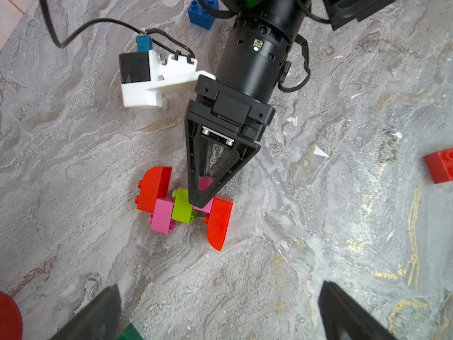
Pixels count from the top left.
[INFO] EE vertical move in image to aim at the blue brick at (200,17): Up.
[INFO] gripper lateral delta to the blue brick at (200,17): Left 0.026 metres.
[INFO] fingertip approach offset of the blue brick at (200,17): 0.293 metres.
